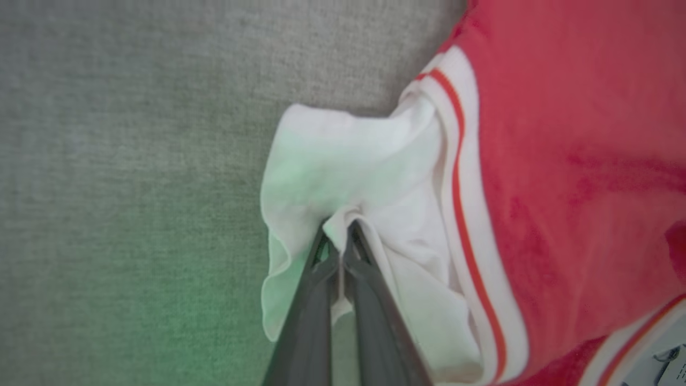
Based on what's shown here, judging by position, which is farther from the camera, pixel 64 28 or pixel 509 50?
pixel 509 50

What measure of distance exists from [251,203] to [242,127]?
2.3cm

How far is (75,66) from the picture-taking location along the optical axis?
66 millimetres

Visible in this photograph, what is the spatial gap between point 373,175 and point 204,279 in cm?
6.3

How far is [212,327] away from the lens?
0.284ft

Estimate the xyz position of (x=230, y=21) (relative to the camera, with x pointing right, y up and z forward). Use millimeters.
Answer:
(-32, 46, 74)

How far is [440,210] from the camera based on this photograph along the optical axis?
0.095 m

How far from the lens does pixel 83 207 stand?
7.2 centimetres

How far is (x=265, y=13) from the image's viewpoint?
0.076m

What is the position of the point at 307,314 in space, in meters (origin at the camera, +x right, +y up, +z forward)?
(-0.008, -0.031, 0.061)

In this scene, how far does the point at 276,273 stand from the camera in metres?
0.087

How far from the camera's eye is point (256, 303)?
88mm

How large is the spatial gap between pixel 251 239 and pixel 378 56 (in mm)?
71

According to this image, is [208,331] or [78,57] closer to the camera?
[78,57]

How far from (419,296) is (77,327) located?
112 mm

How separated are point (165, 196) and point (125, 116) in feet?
0.079

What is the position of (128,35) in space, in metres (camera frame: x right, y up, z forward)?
(-0.058, 0.040, 0.068)

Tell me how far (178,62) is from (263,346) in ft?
0.313

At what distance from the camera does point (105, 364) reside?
0.081m

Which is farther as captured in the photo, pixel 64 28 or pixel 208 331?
pixel 208 331

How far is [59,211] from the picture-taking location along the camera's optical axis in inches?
2.78
